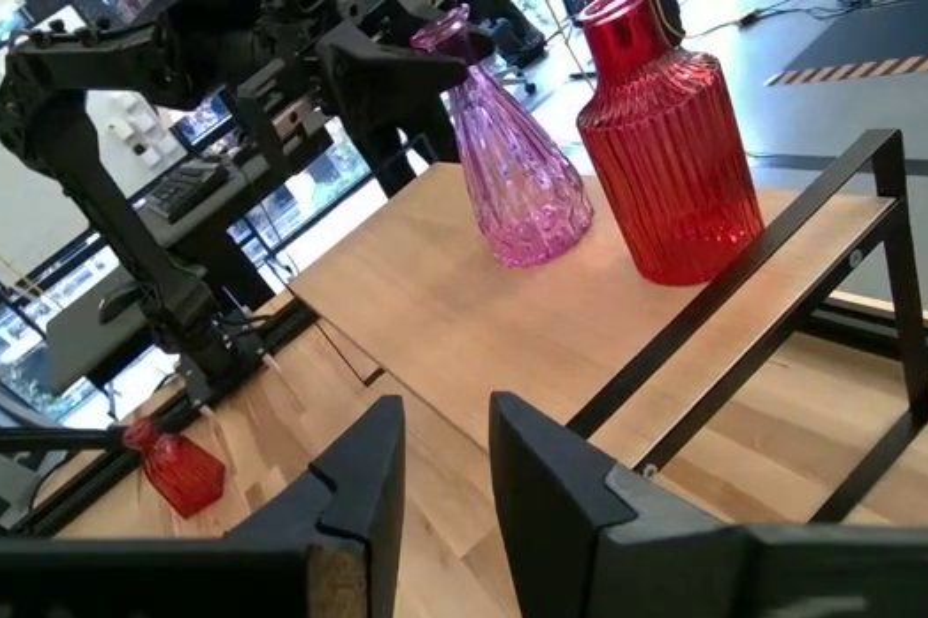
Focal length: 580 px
### Compute the depth of the pink vase @ (514, 151) in camera coordinates. A rough figure will do. Don't use digits.
Three hundred thirty-four millimetres

### so is the red vase @ (665, 151) left of the tool tip or what
No

### Horizontal alignment with the pink vase @ (514, 151) requires moving which way, left or right?
Right

### vertical offset, wrist-cam image, gripper line to the pink vase @ (514, 151)
A rough figure will do. Don't use digits.
Up thirty millimetres

### Would the red vase @ (665, 151) remain out ahead of the end effector after it moves 200 millimetres forward?
No

